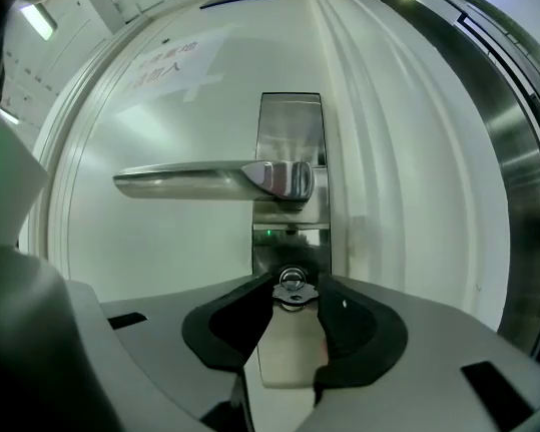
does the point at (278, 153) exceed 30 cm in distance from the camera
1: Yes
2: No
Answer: 2: No
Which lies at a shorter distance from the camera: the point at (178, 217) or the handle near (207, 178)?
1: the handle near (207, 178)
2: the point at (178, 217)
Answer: 1: the handle near (207, 178)
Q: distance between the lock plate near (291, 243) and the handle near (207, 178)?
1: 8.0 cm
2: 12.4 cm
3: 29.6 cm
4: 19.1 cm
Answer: 1: 8.0 cm
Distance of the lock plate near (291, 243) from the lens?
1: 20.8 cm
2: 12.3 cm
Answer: 2: 12.3 cm
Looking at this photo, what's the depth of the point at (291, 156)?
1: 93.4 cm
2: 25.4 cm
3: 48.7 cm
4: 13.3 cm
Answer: 4: 13.3 cm
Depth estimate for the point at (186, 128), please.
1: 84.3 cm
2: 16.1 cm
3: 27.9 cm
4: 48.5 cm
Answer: 2: 16.1 cm
